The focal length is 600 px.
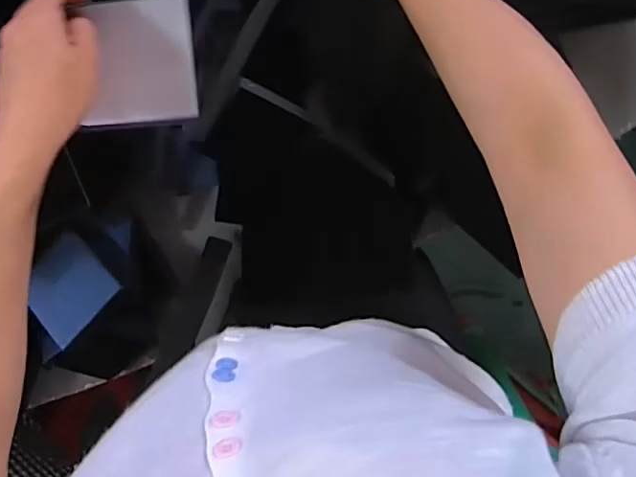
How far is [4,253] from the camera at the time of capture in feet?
1.022

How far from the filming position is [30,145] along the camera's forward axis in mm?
308

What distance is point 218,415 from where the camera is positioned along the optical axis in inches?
11.26

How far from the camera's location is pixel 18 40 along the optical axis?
317 mm

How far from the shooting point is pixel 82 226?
506 mm

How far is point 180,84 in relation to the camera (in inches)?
14.87

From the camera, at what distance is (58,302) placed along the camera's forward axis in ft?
1.638
